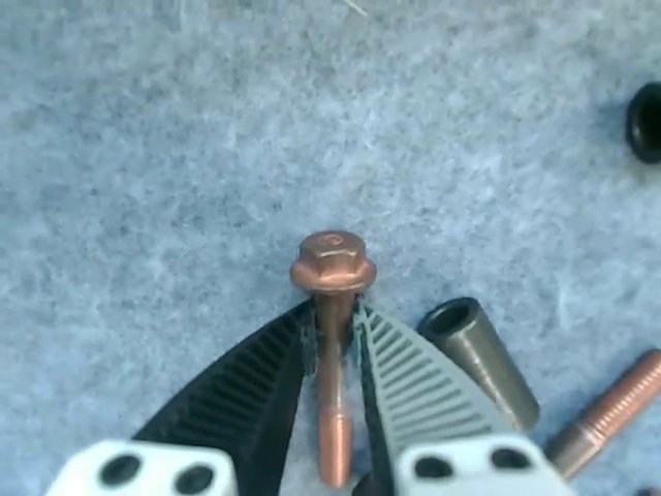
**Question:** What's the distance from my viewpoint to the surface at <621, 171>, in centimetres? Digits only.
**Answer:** 11.4

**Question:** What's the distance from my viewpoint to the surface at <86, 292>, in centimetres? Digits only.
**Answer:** 12.5

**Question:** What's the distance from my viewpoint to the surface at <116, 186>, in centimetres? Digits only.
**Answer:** 11.8

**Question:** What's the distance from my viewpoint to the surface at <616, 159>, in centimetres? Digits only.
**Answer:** 11.4

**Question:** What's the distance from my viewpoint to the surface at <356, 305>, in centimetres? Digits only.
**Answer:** 11.9

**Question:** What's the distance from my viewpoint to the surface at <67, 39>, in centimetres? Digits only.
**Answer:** 11.0

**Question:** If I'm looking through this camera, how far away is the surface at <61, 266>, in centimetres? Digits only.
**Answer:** 12.3

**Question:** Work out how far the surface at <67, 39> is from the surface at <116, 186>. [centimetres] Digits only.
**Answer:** 3.5

